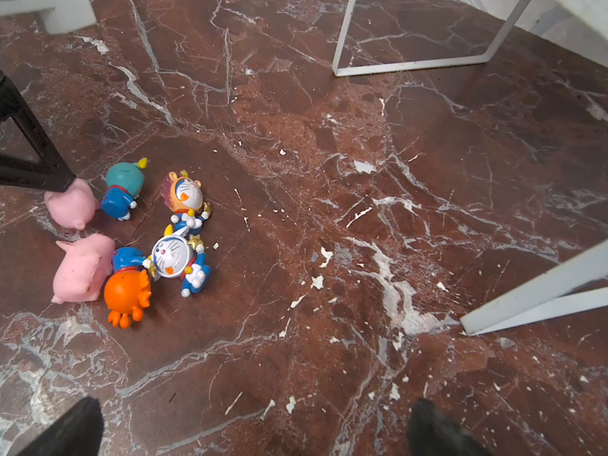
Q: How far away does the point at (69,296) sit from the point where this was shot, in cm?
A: Close to 17.7 cm.
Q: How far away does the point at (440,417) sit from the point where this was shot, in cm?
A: Close to 8.9 cm.
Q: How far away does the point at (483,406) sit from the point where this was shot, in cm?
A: Close to 21.9 cm.
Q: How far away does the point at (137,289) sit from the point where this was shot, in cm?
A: Close to 18.4 cm.
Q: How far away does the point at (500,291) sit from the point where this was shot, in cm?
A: Close to 26.7 cm.
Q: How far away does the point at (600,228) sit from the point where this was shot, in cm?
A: Close to 32.0 cm.
